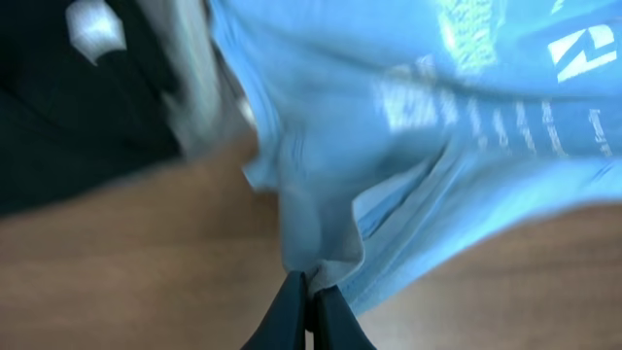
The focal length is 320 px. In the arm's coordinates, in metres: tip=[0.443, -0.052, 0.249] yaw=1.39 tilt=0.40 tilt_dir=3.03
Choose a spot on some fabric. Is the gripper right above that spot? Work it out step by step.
Fabric: at (85, 131)
Going straight down, the gripper lands at: (317, 196)
Offset right in the picture ≈ -0.192 m
Offset up in the picture ≈ 0.058 m
Picture right, in the arm's axes = (cos(yaw), sin(yaw)) = (cos(1.39), sin(1.39)) = (0.180, 0.984)
Picture up, in the arm's axes = (-sin(yaw), cos(yaw)) = (-0.984, 0.180)
Move = offset right * picture right + offset up * picture up = -0.192 * (0.180, 0.984) + 0.058 * (-0.984, 0.180) = (-0.092, -0.178) m
Target = tip + move = (0.443, -0.052) + (-0.092, -0.178) = (0.351, -0.230) m
Length of the move = sqrt((-0.092)^2 + (-0.178)^2) = 0.200 m
Lined up (within 0.02 m)? 0.200 >= 0.02, so no
